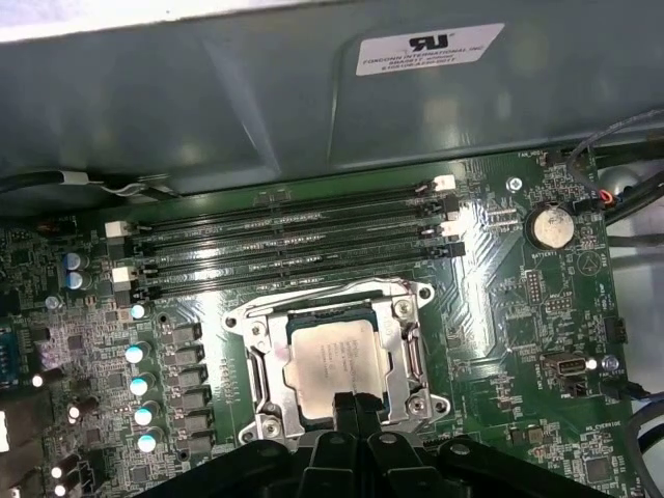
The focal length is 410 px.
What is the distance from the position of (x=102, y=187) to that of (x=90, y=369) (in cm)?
8.9

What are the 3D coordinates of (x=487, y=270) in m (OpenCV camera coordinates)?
(0.077, 0.008, 0.202)

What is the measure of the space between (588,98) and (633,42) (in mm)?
43

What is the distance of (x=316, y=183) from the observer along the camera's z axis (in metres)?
0.200

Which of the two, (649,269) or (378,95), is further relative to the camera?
(649,269)

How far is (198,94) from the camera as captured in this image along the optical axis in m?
0.095

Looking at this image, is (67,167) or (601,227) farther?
(601,227)

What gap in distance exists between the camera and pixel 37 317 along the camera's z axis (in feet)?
0.637

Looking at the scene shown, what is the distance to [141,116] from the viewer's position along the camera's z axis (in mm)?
103

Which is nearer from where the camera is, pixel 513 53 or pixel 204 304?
pixel 513 53

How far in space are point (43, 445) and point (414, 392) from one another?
178 mm

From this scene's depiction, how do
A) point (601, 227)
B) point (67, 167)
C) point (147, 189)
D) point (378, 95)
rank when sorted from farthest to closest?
point (601, 227), point (147, 189), point (67, 167), point (378, 95)

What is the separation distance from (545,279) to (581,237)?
0.028 meters

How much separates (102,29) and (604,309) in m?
0.232

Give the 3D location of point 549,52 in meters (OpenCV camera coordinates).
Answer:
(0.054, -0.050, 0.101)

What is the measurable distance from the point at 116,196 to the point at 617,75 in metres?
0.196

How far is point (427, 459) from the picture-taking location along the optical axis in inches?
4.11

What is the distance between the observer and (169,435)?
19.5cm

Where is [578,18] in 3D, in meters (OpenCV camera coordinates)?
(0.053, -0.050, 0.086)

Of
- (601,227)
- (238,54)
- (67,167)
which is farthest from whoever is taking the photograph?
(601,227)

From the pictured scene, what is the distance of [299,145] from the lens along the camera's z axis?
149 mm

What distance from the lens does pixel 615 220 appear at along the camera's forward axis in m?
0.215

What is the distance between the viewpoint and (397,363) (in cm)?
19.3
